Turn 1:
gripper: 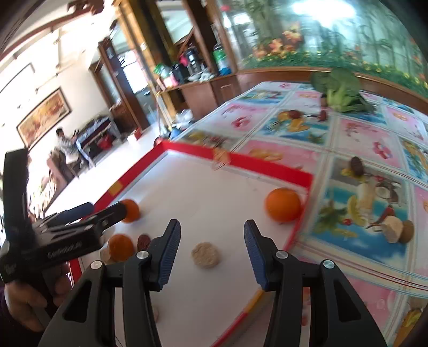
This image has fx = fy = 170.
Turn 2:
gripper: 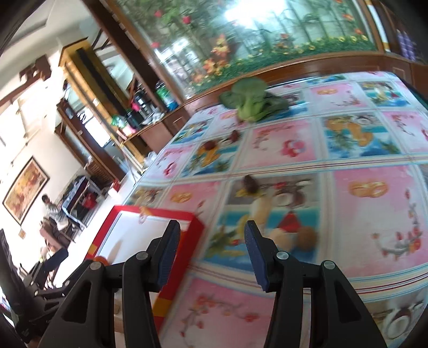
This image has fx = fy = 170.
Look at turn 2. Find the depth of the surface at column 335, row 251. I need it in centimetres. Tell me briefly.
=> Estimated at 10.8 cm.
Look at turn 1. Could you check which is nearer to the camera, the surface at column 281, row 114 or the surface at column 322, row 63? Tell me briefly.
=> The surface at column 281, row 114.
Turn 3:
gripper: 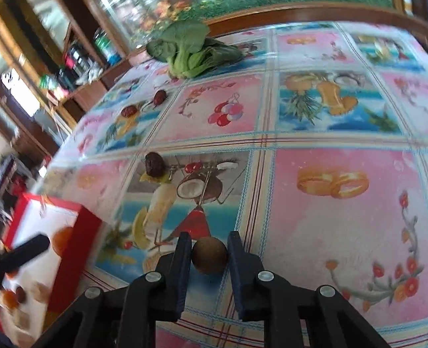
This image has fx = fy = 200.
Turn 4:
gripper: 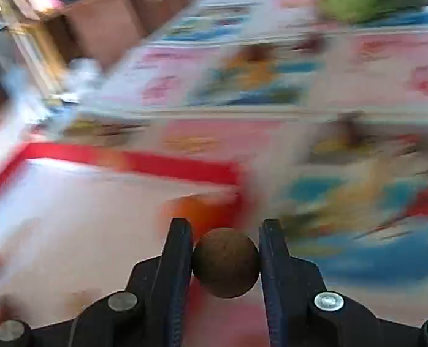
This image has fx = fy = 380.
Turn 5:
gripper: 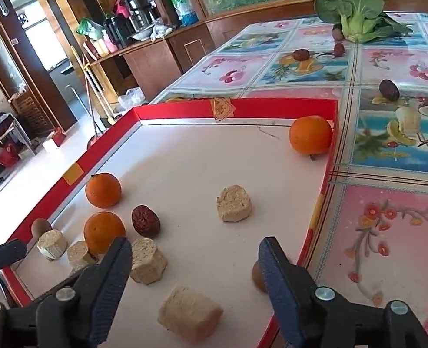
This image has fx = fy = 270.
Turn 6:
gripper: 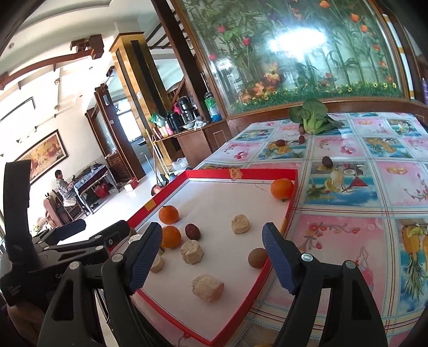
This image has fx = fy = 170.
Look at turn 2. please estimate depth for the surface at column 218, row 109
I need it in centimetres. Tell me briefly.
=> 53.7 cm, roughly.
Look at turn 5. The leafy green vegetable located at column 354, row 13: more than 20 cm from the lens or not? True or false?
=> true
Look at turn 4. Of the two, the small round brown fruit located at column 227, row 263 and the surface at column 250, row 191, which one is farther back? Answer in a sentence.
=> That would be the surface at column 250, row 191.
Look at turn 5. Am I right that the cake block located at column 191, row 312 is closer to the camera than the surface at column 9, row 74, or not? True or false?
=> true
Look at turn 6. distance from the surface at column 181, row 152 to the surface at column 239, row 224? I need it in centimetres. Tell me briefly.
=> Looks like 218.6 cm.
